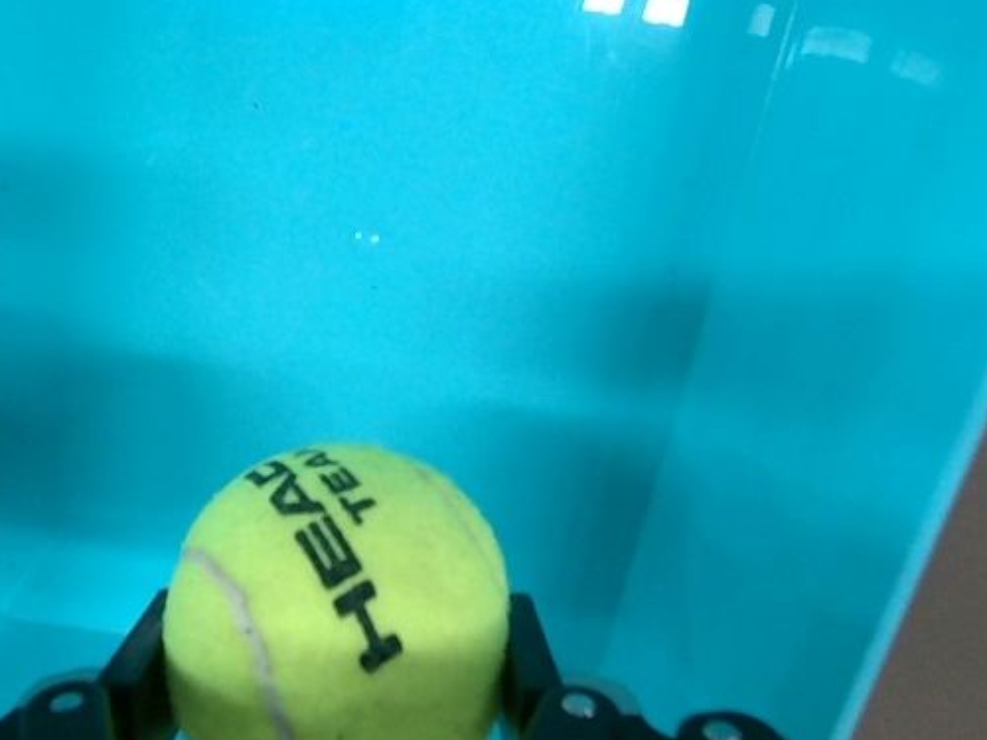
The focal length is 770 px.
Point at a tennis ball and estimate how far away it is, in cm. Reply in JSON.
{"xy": [336, 616], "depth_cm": 12.2}
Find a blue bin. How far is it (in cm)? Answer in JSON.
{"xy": [603, 196], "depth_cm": 23.8}
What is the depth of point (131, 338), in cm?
24.2
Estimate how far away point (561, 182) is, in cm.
23.5
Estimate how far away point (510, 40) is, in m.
0.222
